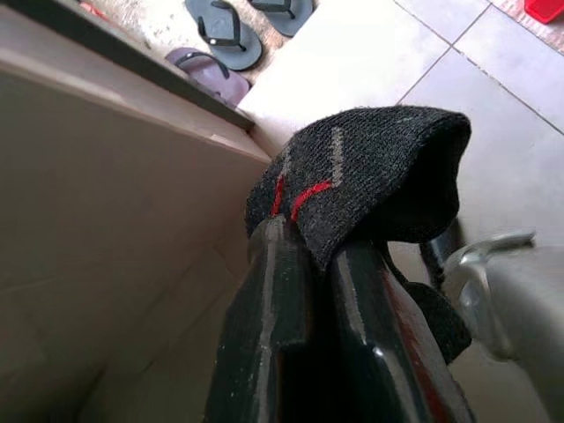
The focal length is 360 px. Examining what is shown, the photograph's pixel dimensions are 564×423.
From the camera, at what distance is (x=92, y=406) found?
91.7cm

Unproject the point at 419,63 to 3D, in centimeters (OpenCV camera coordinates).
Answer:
(23.7, -26.7, 63.5)

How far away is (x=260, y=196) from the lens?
0.131 metres

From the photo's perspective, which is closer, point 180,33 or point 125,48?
point 125,48

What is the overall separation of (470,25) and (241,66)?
0.442 meters

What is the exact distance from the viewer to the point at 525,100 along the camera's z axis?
593 mm

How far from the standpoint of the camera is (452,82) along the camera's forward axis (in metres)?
0.622

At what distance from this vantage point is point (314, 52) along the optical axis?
2.245 feet

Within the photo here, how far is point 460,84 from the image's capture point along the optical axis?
2.030 ft

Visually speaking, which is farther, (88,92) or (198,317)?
(198,317)

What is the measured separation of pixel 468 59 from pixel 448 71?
3.7cm

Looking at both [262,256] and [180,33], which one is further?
[180,33]

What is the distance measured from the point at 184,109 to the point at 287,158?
381mm

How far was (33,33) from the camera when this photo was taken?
0.280 m

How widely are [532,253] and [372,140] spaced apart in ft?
0.864

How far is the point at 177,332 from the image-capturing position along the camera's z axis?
832 millimetres

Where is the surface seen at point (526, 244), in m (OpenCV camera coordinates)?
(0.238, 0.031, 0.353)
